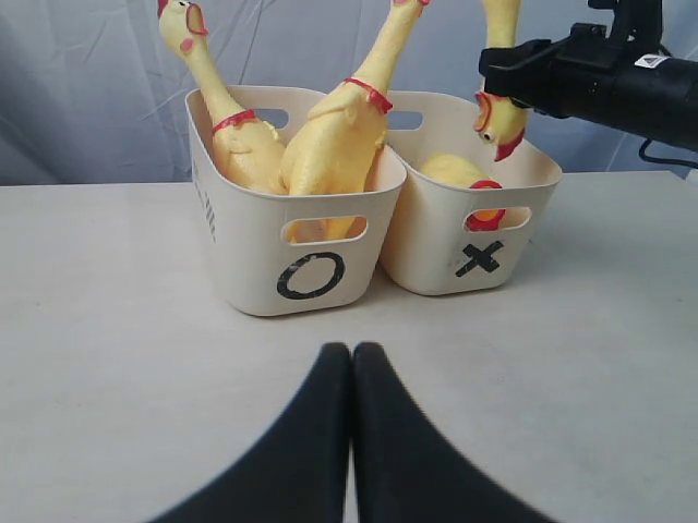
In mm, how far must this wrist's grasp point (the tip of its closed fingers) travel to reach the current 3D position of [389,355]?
393

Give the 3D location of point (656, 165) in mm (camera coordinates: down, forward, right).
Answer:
(-147, 1110, 631)

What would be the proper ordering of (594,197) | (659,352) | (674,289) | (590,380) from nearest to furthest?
1. (590,380)
2. (659,352)
3. (674,289)
4. (594,197)

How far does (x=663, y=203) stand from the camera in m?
0.885

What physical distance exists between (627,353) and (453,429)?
9.28 inches

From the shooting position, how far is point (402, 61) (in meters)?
0.840

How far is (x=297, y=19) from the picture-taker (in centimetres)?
75.6

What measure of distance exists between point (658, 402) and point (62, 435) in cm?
51.0

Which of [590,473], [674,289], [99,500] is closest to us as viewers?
[99,500]

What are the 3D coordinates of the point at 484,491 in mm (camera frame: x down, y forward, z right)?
(31, 65, 16)

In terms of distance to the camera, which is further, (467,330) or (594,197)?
(594,197)

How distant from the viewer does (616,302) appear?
2.077ft

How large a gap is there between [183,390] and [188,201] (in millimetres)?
291

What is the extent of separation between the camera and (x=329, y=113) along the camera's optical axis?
492mm

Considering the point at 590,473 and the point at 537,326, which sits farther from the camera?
the point at 537,326

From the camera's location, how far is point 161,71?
75.0cm

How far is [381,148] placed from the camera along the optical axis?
538 millimetres

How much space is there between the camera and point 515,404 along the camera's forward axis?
0.478 m

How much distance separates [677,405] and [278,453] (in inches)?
21.89

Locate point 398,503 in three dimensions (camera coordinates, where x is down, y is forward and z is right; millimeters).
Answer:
(30, 61, 6)

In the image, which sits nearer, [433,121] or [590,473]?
[590,473]

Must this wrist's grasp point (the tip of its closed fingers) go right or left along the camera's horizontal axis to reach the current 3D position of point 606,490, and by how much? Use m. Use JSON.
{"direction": "right", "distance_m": 0.200}

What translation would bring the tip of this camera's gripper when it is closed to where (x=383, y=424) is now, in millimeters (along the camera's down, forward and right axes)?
(-3, -38, 4)

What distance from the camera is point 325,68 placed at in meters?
0.812

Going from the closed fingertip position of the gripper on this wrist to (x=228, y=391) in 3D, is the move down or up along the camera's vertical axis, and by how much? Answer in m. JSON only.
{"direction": "down", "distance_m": 0.095}

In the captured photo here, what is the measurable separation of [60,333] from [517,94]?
446 millimetres

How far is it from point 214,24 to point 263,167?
0.957 feet
